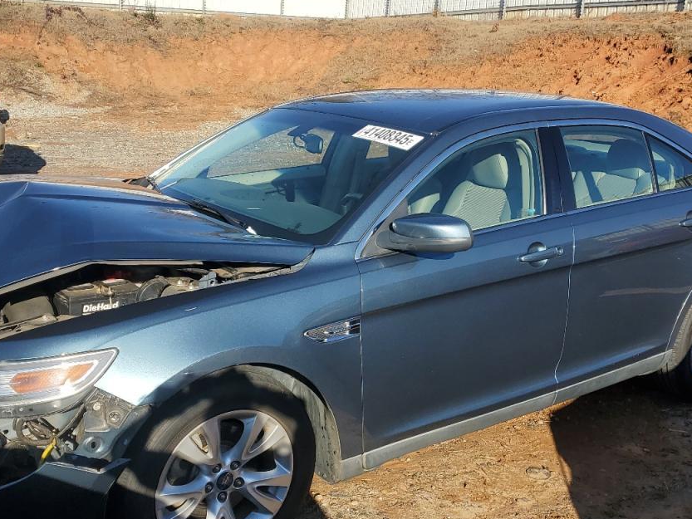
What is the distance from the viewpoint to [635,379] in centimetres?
534

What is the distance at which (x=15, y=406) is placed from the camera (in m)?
2.71

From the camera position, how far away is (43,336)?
2.80m

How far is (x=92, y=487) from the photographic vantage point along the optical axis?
9.01ft

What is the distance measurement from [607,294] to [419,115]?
1.28m

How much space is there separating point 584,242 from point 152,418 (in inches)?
88.7

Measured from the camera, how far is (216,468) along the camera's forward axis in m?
3.05

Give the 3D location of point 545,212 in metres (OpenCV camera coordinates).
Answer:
(0.93, -0.22, 4.05)

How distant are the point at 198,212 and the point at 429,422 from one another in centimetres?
139

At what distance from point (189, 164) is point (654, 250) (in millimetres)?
2467

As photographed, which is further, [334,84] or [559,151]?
[334,84]

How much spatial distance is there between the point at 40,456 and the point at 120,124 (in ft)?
59.0

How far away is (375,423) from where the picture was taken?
3461 millimetres

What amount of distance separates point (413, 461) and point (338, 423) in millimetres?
1005

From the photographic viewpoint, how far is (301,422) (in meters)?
3.22

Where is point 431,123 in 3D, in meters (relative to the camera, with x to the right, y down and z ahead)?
(0.39, -0.62, 3.95)

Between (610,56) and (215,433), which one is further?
(610,56)

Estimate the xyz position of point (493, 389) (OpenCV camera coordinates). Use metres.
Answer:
(0.67, 0.59, 3.85)

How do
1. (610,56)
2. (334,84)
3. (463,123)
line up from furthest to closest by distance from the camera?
1. (334,84)
2. (610,56)
3. (463,123)

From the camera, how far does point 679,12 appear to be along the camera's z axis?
21.5 metres

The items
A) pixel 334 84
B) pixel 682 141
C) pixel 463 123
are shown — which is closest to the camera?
pixel 463 123

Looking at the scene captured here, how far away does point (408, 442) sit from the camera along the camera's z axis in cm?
360

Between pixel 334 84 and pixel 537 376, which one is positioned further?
pixel 334 84
